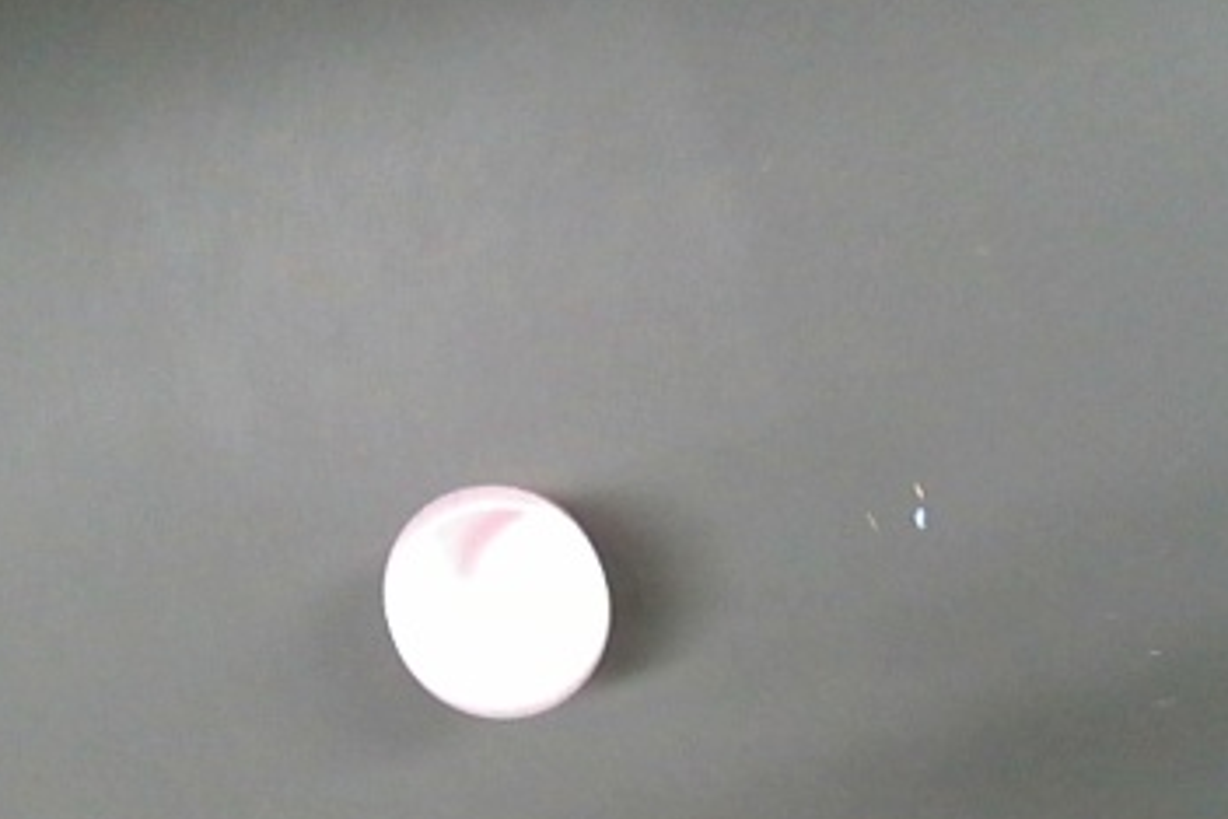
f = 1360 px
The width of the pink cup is 0.081m.
